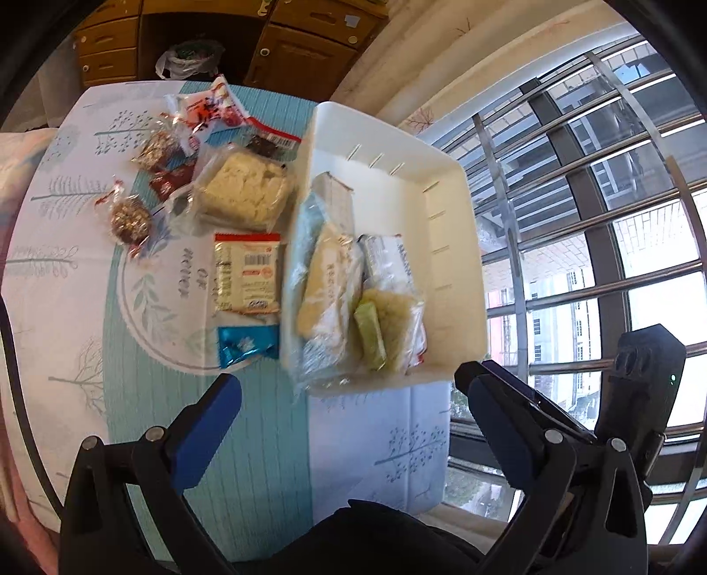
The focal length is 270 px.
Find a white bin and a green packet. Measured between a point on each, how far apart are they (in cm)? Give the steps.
White bin: at (446, 185), depth: about 39.1 cm
Green packet: at (372, 336), depth: about 24.3 cm
Offset across the image: about 25.5 cm
Depth offset = 39.1 - 24.3 = 14.8 cm
Distance = sqrt(offset across the image^2 + depth offset^2) = sqrt(25.5^2 + 14.8^2) = 29.5 cm
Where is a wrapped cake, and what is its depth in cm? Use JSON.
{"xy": [243, 190], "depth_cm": 22.5}
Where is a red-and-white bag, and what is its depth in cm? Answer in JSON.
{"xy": [211, 110], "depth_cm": 23.4}
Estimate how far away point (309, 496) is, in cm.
26.2
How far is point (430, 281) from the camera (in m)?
0.40
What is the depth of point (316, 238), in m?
0.22
